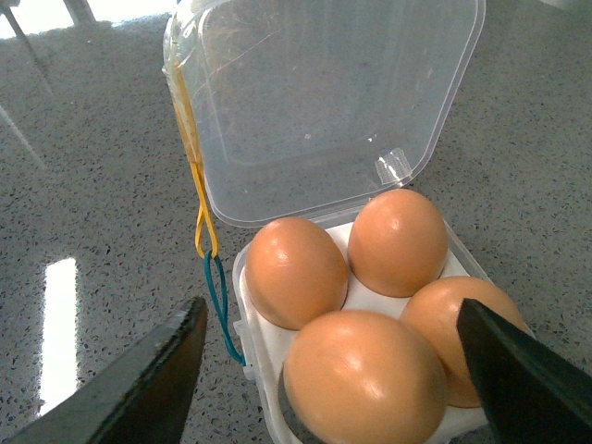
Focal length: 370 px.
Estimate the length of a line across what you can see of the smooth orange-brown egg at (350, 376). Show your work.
Physical size ~ 4.9 cm
Opposite edges: (284, 376), (444, 376)
Size in pixels = 444 - 284 = 160 px
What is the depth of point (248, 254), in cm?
14.8
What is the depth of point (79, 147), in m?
0.295
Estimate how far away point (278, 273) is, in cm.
13.6
